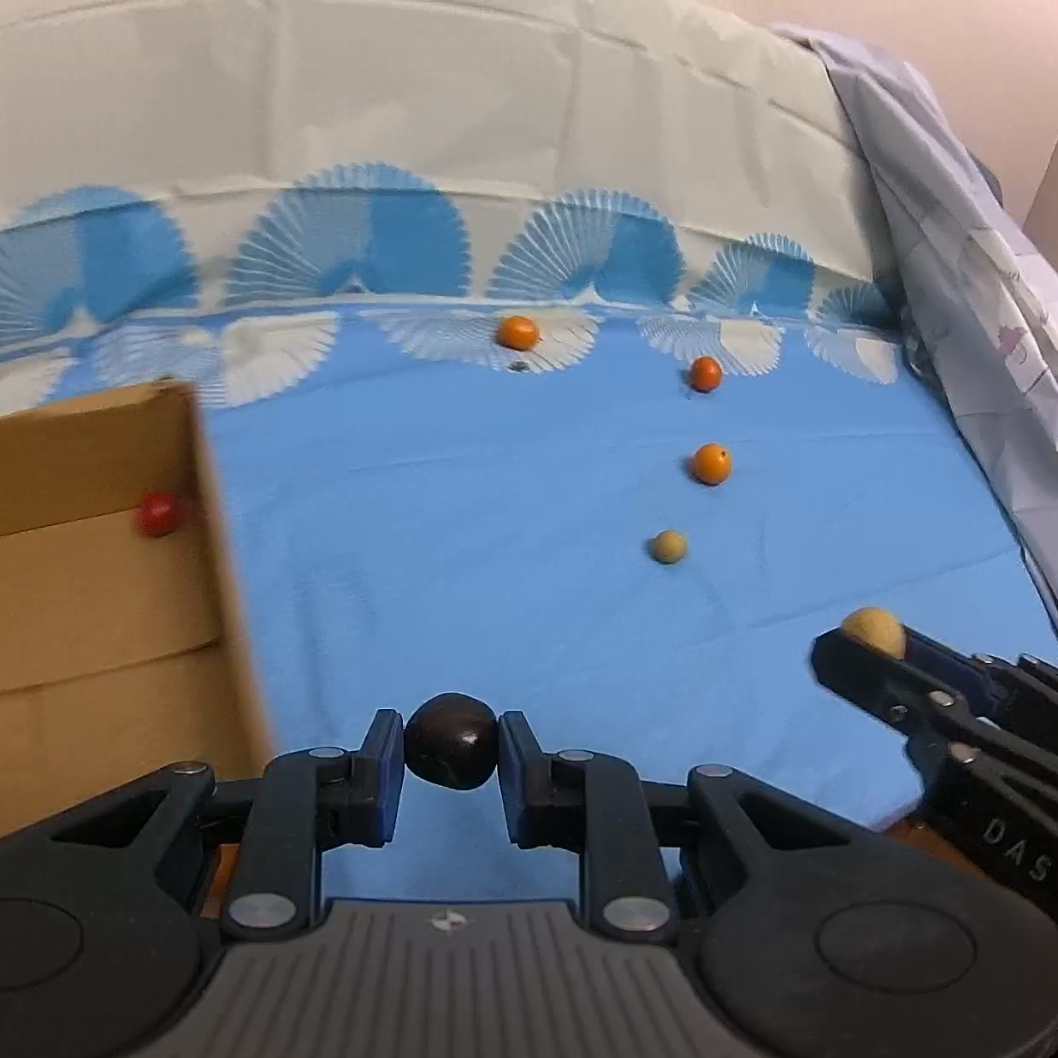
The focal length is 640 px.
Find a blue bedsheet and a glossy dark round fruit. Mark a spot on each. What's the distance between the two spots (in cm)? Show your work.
Blue bedsheet: pixel (472, 529), depth ≈ 49.1 cm
Glossy dark round fruit: pixel (452, 752), depth ≈ 14.3 cm
Gap across the image ≈ 7.6 cm
Depth gap = 49.1 − 14.3 = 34.8 cm
Distance = √(gap across the image² + depth gap²) = √(7.6² + 34.8²) = 35.6 cm
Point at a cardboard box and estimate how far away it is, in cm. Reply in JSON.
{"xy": [45, 617], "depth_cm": 35.8}
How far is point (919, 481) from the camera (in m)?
0.650
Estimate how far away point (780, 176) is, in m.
0.682
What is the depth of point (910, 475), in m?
0.652
